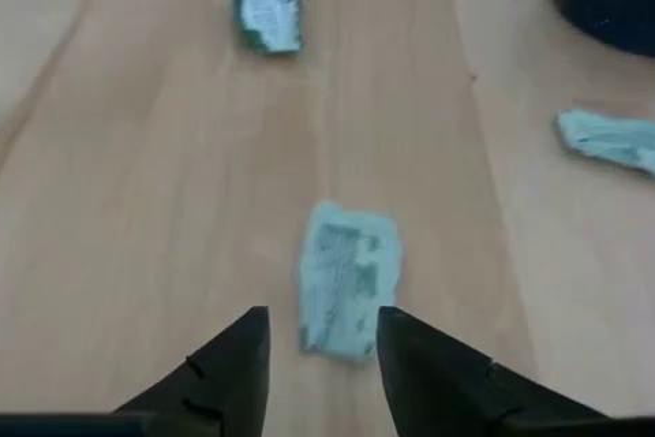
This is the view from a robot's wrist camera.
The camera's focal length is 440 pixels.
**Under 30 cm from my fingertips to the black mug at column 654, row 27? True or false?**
True

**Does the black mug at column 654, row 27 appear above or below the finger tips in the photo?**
Above

